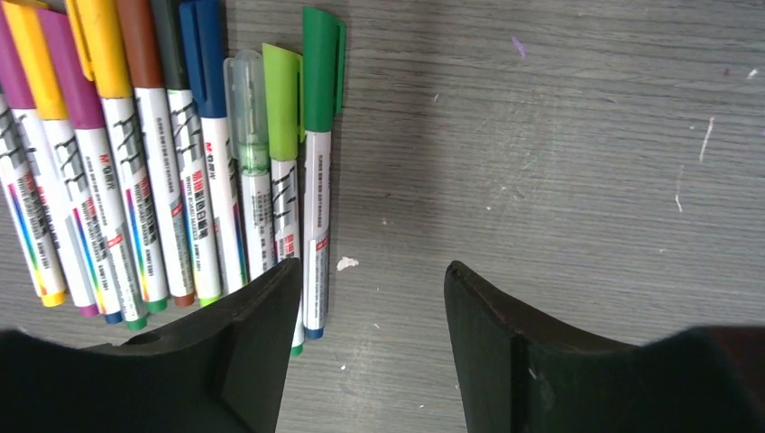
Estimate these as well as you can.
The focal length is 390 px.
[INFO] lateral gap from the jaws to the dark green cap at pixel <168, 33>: Left by 0.070 m
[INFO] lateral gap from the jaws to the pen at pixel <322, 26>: Left by 0.016 m
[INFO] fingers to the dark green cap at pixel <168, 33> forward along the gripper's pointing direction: 0.055 m
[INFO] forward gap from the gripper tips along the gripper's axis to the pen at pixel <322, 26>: 0.055 m
